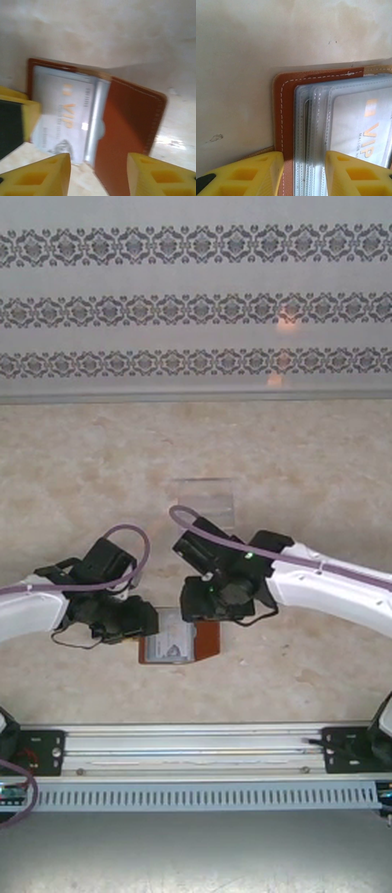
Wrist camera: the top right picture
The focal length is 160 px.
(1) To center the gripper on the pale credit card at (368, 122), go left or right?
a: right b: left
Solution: a: right
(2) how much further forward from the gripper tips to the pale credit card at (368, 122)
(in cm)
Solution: 1.5 cm.
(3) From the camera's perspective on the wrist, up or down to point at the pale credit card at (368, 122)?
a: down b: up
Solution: b: up
